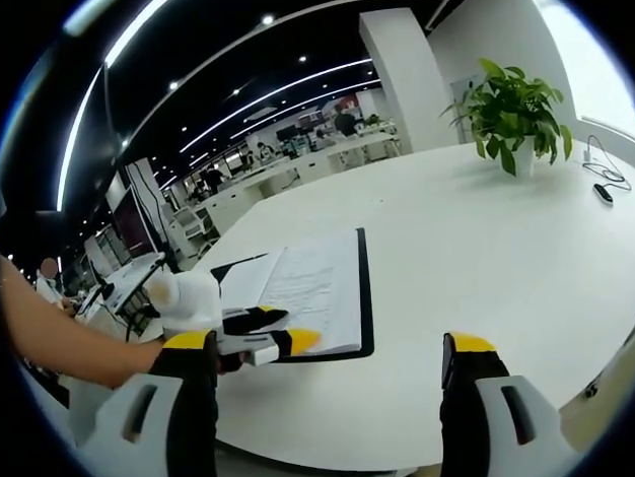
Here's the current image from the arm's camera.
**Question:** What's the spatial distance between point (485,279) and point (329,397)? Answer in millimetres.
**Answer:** 256 millimetres.

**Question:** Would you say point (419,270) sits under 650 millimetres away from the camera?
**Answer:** Yep.

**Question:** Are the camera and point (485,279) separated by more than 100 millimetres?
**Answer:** Yep.

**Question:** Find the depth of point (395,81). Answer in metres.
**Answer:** 2.015 metres.

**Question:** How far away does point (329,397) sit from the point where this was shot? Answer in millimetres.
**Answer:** 187 millimetres.

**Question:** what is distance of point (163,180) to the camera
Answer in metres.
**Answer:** 4.653 metres.

